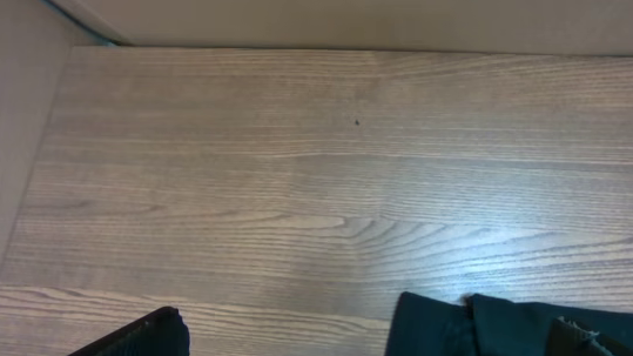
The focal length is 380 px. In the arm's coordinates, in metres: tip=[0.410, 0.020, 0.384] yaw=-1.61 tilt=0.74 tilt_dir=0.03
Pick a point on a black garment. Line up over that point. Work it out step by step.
Black garment: at (465, 350)
Going straight down, the gripper lands at: (382, 309)
Error right in the picture ≈ 0.096 m
Error up in the picture ≈ -0.044 m
Picture right, in the arm's axes = (cos(yaw), sin(yaw)) = (cos(-1.61), sin(-1.61)) = (-0.039, -0.999)
Picture up, in the arm's axes = (-sin(yaw), cos(yaw)) = (0.999, -0.039)
Move = error right · picture right + error up · picture up = 0.096 · (-0.039, -0.999) + (-0.044) · (0.999, -0.039) = (-0.048, -0.094) m
New position = tip + move = (0.410, 0.020) + (-0.048, -0.094) = (0.362, -0.074) m
Distance to move = √((-0.048)² + (-0.094)²) = 0.106 m
Already lined up (within 0.02 m)? 0.106 ≥ 0.02, so no
